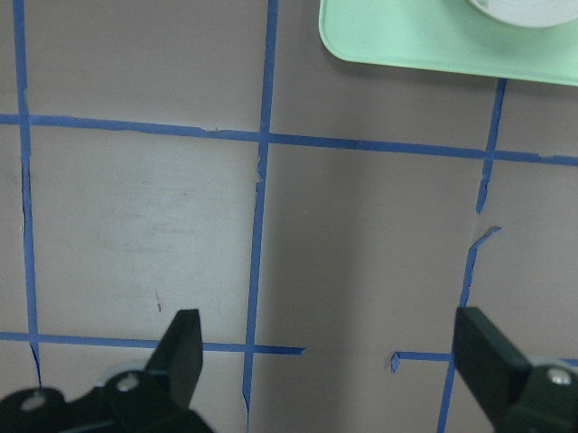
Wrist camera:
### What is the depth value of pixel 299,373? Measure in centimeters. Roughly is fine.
50 centimeters

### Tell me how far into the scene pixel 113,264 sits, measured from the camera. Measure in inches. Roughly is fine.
18 inches

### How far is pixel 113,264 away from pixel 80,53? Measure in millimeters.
216 millimeters

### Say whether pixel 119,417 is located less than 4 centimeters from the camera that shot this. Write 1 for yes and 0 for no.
0

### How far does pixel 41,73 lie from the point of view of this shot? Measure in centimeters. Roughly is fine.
41 centimeters

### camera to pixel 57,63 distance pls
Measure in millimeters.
408 millimeters

